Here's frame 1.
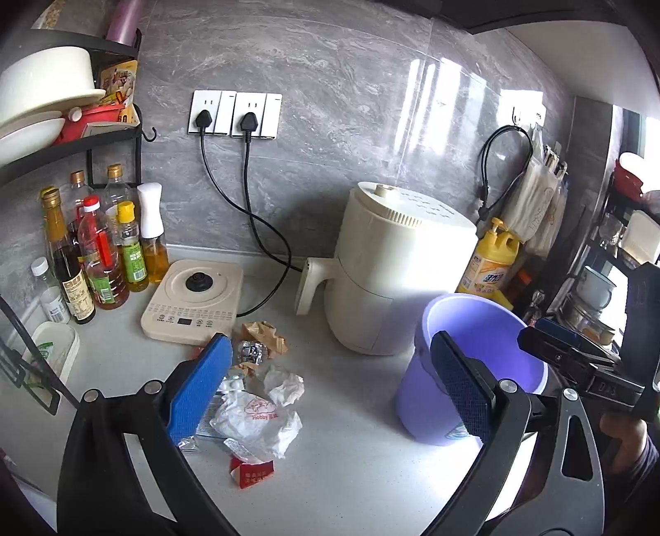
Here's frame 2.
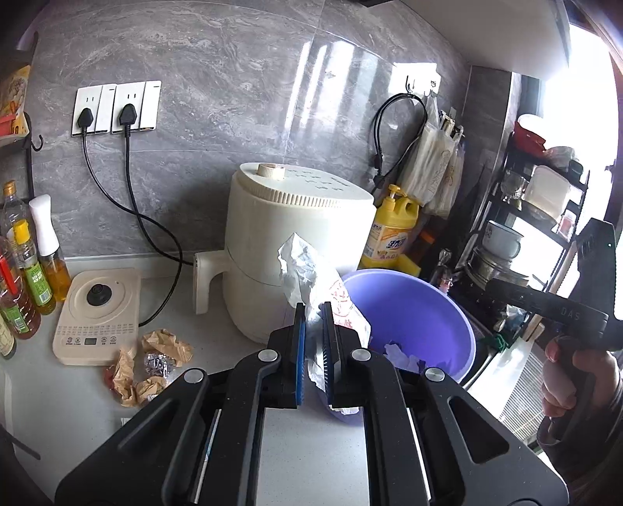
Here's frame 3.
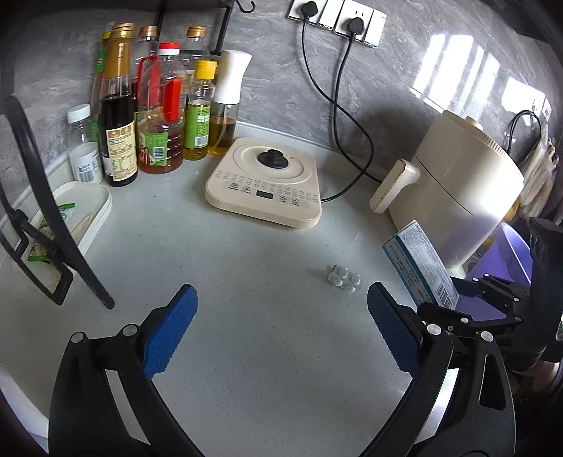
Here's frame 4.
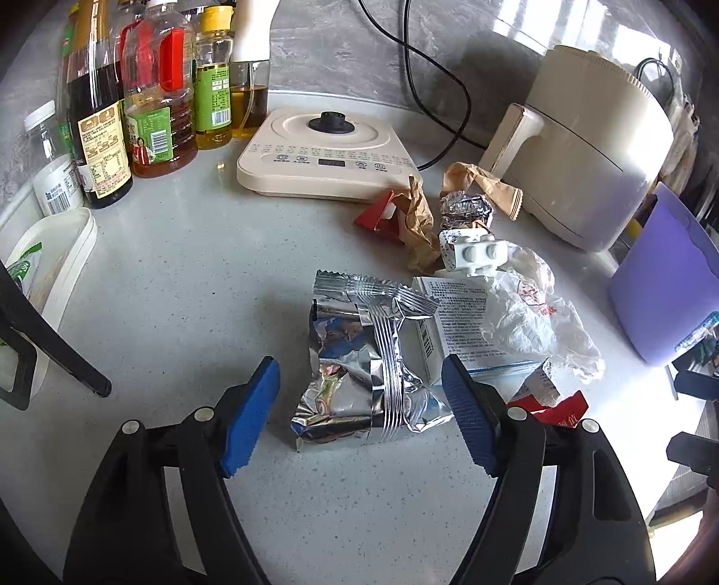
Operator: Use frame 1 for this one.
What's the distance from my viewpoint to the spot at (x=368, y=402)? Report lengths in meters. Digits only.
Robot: 0.339
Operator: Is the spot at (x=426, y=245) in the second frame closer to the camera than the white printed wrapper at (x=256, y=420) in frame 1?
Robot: no
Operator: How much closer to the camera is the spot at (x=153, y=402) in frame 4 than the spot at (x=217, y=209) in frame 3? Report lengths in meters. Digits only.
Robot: 0.192
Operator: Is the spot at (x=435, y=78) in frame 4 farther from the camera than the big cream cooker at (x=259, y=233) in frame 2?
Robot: yes
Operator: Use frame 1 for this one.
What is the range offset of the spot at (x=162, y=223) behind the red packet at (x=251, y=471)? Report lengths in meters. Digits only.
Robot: 0.263
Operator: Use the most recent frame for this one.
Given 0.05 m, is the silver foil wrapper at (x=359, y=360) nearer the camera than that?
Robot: no
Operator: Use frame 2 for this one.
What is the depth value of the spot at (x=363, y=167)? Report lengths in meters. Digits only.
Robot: 0.558
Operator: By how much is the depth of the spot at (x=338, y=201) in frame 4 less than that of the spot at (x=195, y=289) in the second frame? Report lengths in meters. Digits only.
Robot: 0.105
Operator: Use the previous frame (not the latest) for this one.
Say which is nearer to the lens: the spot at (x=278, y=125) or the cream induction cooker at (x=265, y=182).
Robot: cream induction cooker at (x=265, y=182)
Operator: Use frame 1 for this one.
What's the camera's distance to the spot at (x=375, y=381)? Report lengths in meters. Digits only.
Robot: 0.375
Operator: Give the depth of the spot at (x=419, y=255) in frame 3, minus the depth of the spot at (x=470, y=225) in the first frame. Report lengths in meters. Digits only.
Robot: -0.182
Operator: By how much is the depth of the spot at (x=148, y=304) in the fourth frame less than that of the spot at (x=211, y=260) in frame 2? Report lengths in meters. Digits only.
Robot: 0.194
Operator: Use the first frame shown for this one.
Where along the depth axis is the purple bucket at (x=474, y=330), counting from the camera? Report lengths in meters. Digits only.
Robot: 0.341
